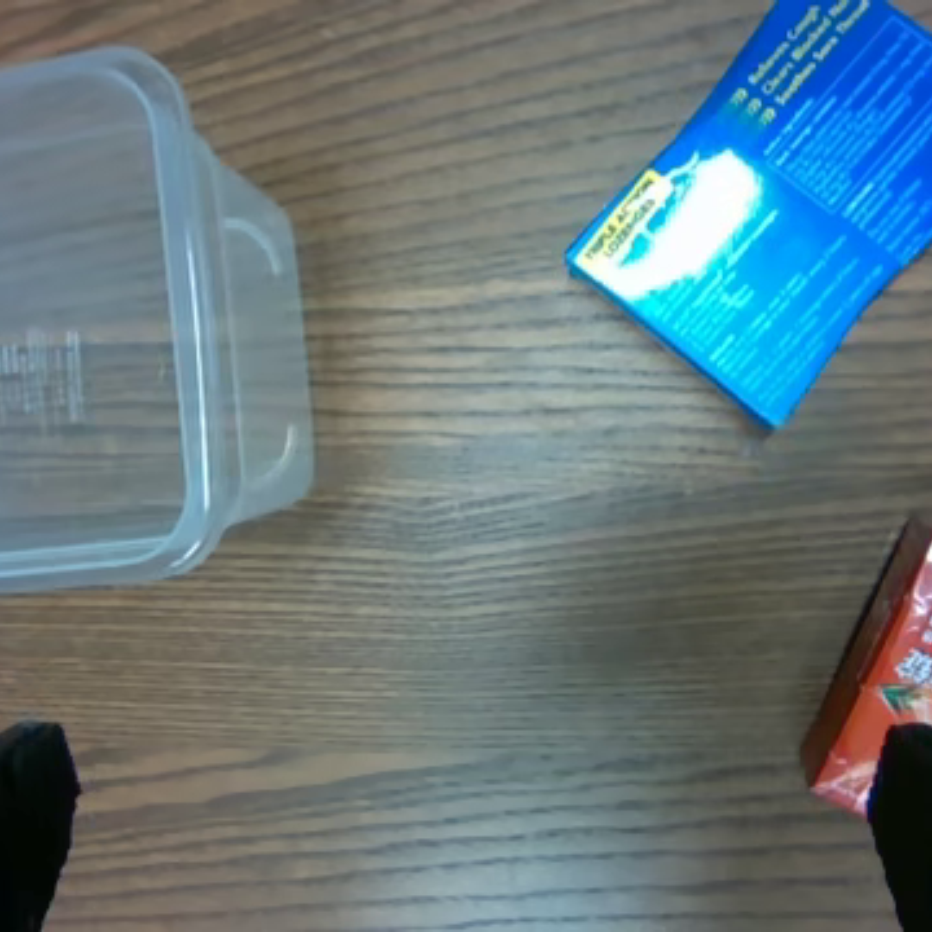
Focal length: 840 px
Horizontal and vertical move so the jaws point at the blue packet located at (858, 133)?
0.110 m to the right / 0.058 m up

What forward distance along the approach axis separates the fingertips from the blue packet?
0.181 m

